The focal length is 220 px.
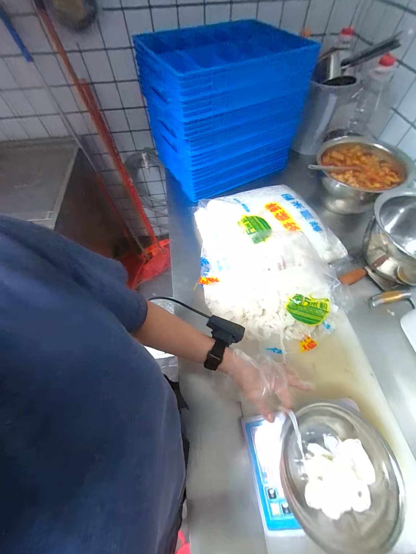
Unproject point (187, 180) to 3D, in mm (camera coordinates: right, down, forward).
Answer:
(-76, -351, 792)

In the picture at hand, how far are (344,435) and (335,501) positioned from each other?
0.10 meters

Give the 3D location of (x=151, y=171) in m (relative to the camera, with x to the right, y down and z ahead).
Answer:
(-0.353, -0.664, 1.372)

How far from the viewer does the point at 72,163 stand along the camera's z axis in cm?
130.2

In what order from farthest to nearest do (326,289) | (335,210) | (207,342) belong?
1. (335,210)
2. (326,289)
3. (207,342)

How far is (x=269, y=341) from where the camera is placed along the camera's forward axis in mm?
539

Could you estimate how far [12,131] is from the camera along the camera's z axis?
45.33 inches

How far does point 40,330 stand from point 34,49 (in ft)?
4.59

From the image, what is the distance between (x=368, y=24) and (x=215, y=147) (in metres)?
0.77

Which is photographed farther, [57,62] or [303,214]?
[57,62]

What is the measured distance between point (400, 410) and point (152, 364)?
75.0 centimetres

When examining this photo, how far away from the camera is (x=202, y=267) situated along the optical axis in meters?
0.60

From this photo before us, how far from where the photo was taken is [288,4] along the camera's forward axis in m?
0.79

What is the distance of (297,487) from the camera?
14.57 inches

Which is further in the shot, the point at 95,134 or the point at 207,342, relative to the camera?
the point at 95,134

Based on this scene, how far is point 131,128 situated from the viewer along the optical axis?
1.22 m

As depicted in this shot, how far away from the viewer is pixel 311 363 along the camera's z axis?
52.3cm

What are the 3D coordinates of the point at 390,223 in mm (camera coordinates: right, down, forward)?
(532, -158, 639)

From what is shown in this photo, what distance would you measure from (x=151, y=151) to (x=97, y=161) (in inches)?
13.34

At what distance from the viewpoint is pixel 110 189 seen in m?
1.50

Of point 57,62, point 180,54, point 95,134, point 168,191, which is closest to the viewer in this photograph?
point 180,54

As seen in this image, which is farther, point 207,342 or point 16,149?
point 16,149

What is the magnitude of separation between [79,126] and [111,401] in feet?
4.83
